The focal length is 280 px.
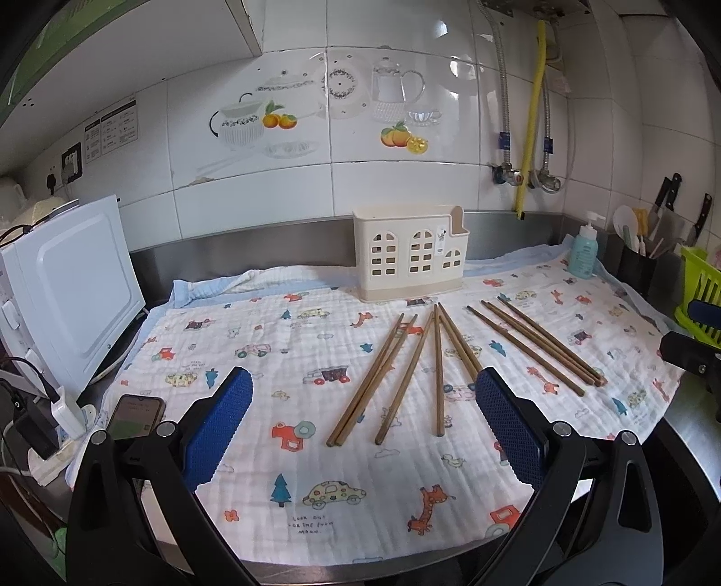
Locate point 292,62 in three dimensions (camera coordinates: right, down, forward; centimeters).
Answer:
(-13.4, -42.9, 37.7)

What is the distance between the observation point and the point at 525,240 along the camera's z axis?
62.4 cm

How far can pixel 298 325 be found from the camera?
399 mm

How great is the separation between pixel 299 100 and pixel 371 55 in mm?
173

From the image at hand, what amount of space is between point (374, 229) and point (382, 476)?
32.0 centimetres

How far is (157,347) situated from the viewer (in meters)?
0.345

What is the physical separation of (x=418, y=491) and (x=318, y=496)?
82 millimetres

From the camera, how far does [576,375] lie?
10.63 inches

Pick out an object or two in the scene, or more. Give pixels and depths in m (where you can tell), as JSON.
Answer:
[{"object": "printed cloth", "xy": [316, 487], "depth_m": 0.188}, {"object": "white appliance", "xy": [68, 289]}, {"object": "cream plastic utensil holder", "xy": [410, 255], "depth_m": 0.429}, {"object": "phone", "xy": [135, 415]}]

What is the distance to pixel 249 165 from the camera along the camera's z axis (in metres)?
0.457

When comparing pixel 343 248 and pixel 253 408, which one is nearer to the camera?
pixel 253 408

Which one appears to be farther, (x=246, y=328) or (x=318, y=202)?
(x=318, y=202)

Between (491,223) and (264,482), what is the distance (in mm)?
639

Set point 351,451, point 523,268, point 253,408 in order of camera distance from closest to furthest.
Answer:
1. point 351,451
2. point 253,408
3. point 523,268

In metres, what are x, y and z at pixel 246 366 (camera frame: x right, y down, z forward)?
(-0.149, 0.095, 0.322)

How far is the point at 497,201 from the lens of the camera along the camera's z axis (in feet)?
1.937

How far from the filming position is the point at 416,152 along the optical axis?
509 mm

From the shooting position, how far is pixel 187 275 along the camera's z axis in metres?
0.500
